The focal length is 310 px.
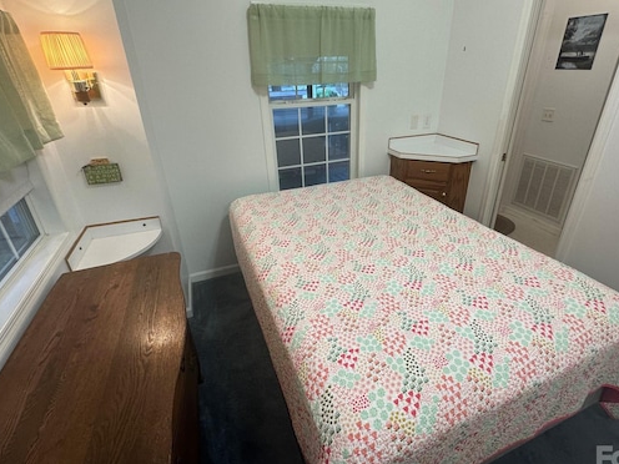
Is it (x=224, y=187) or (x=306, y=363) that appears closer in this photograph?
(x=306, y=363)

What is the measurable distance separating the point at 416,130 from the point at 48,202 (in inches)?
105

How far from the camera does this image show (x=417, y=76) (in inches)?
99.2

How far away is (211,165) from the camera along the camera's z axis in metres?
2.30

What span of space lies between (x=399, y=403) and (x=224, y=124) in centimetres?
203

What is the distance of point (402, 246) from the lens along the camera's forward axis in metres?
1.49

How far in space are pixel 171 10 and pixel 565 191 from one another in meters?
3.48

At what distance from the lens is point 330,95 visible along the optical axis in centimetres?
244

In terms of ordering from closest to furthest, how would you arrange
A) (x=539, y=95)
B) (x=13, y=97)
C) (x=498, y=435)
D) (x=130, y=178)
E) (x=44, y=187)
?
(x=498, y=435)
(x=13, y=97)
(x=44, y=187)
(x=130, y=178)
(x=539, y=95)

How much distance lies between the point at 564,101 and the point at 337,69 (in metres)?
2.12

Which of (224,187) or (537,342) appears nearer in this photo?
(537,342)

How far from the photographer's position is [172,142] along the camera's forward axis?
84.1 inches

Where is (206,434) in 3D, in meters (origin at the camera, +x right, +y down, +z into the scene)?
(-0.47, 0.93, 1.50)

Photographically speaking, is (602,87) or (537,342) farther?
(602,87)

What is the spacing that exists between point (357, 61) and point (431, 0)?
806mm

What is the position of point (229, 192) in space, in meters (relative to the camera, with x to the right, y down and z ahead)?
(-0.61, -0.31, 2.43)

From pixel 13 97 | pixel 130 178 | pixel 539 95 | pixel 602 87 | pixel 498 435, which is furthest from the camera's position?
pixel 539 95

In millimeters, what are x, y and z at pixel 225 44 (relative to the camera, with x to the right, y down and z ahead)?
(-540, -1232, 2001)

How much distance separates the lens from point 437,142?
2815 mm

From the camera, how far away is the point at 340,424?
0.78 metres

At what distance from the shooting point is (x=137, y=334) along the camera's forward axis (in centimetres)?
109

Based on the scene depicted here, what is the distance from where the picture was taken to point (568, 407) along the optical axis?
3.47 feet

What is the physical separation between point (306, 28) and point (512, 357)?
2196mm
